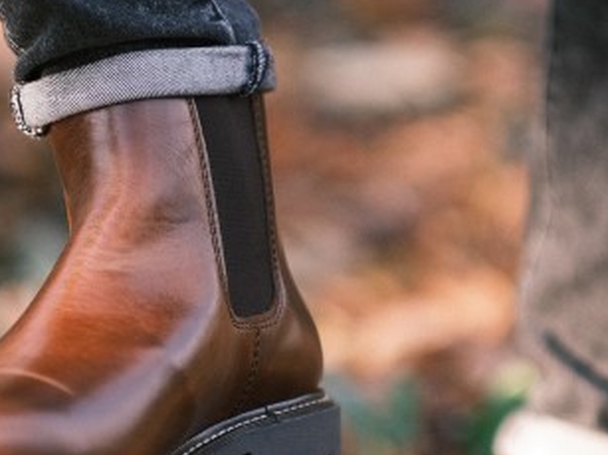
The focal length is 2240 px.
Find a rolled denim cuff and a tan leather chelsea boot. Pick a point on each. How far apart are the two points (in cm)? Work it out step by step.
Rolled denim cuff: pixel (141, 82), depth ≈ 113.8 cm
Tan leather chelsea boot: pixel (117, 351), depth ≈ 110.5 cm
Difference across the image ≈ 13.6 cm
Depth difference = 113.8 − 110.5 = 3.3 cm
Total distance = √(difference across the image² + depth difference²) = √(13.6² + 3.3²) = 14.0 cm
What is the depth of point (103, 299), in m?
1.124
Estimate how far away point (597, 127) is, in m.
1.553
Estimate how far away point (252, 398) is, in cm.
121.5
